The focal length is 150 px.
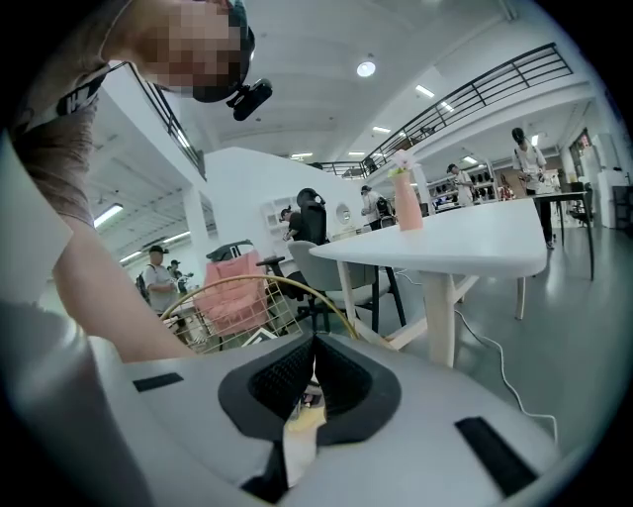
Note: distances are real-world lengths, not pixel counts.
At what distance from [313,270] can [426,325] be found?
52.3 centimetres

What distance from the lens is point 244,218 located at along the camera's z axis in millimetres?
3018

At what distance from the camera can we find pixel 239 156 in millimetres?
2922

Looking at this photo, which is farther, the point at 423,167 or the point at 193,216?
the point at 423,167

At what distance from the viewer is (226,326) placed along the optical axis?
105.8cm

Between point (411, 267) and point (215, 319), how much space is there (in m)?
1.336

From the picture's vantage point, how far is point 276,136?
5.323 metres

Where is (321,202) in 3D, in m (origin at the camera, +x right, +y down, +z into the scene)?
(0.033, -0.415, 1.126)

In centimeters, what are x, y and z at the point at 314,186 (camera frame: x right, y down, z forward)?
(-9.4, -172.8, 353.4)

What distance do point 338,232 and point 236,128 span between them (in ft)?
18.115

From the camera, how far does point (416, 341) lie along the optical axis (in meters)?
0.380

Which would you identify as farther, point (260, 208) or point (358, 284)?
point (260, 208)

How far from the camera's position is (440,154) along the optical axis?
311.1 cm

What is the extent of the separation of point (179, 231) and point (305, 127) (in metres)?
6.252

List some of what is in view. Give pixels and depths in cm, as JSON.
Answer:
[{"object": "chair", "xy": [247, 297], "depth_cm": 128.5}]

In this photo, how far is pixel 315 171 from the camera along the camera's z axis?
3.565m

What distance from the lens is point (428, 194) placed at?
3758 millimetres

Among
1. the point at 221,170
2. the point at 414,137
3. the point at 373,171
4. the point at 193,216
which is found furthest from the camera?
the point at 373,171
